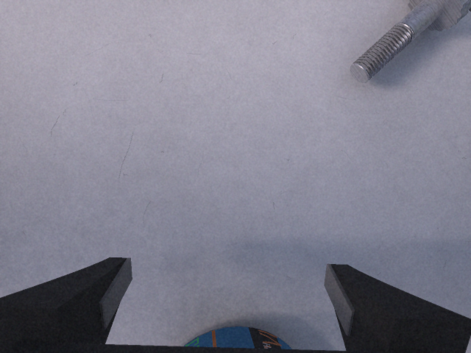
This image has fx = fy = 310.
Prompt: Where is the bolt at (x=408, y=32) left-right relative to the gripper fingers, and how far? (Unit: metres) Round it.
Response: Should be 0.09 m right.

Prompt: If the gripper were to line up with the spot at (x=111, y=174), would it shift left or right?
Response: Hmm, left.

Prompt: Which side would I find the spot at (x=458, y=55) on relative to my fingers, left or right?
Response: From what I can see, right.

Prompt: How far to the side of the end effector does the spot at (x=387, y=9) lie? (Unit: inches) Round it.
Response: Close to 3 in right.

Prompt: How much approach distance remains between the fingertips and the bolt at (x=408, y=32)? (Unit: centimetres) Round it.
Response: Around 5 cm to go.

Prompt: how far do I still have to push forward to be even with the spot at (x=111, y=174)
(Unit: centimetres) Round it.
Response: About 4 cm along the axis.

